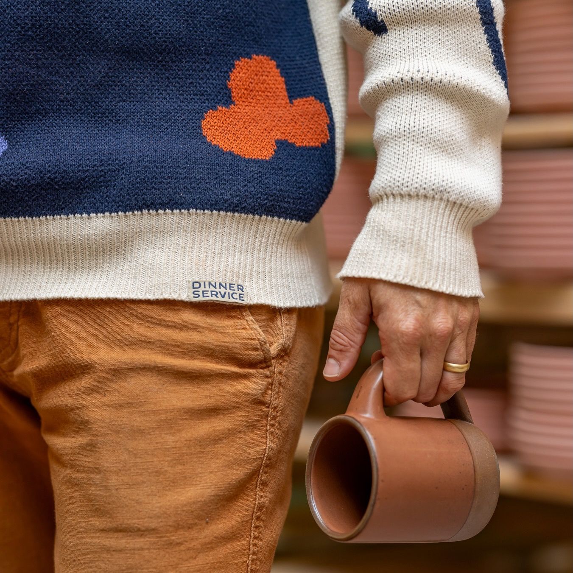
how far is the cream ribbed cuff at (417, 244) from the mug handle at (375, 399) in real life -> Roughly 0.104 metres.
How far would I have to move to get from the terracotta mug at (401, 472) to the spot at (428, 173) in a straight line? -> Roughly 0.192 metres.
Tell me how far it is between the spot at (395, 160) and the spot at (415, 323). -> Roughly 0.109 metres.
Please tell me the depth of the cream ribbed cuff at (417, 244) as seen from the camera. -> Roughly 0.634 metres.
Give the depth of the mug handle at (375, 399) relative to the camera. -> Roughly 0.631 metres.
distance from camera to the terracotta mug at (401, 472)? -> Roughly 0.600 metres.
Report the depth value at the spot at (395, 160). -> Roughly 0.650 metres.
